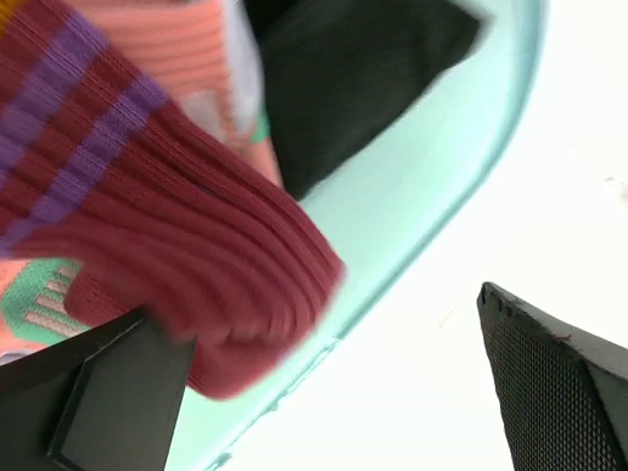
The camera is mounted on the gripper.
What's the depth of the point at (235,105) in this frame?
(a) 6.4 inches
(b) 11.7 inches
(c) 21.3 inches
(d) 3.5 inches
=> a
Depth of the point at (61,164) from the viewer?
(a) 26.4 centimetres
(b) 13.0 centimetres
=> b
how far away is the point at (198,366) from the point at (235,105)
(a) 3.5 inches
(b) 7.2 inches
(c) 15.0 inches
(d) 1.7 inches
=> a
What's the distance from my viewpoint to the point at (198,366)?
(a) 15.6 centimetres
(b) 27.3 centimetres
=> a
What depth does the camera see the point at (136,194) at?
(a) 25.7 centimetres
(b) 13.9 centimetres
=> b
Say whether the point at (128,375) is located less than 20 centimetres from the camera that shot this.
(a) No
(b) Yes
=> b
